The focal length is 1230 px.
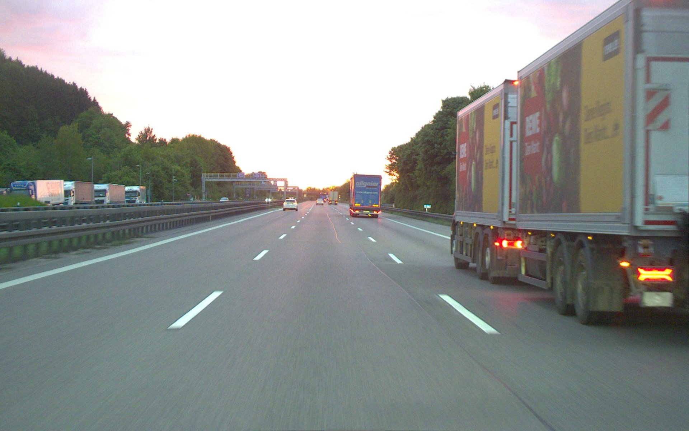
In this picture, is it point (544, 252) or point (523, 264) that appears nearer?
point (544, 252)

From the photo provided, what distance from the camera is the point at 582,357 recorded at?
42.2 ft

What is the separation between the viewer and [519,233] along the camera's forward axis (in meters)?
21.2

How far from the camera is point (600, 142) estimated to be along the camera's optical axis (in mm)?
14819

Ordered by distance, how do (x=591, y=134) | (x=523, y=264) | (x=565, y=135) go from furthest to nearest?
1. (x=523, y=264)
2. (x=565, y=135)
3. (x=591, y=134)

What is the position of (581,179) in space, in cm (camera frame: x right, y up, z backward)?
(308, 40, -1584)

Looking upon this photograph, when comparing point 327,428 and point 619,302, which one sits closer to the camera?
point 327,428

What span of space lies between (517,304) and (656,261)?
559 cm

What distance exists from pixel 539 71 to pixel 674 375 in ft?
26.7

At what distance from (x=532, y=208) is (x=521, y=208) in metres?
0.18

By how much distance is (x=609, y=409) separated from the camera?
9411 millimetres

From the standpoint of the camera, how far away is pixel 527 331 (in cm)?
1549

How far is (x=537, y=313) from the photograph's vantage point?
18366 millimetres

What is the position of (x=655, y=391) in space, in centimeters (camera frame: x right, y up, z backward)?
(266, -152, -1043)

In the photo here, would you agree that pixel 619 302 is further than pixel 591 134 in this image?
No

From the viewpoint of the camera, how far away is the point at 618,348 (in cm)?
1385

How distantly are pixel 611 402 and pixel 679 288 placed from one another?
4.54 meters

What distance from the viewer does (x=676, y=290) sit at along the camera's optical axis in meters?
11.9

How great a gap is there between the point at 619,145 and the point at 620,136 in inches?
4.2

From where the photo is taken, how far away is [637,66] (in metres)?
13.1

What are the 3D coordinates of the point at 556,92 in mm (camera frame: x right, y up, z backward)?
(3092, 1689, -17712)

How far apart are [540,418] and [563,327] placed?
7.22m

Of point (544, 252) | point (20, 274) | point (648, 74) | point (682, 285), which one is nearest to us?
point (682, 285)
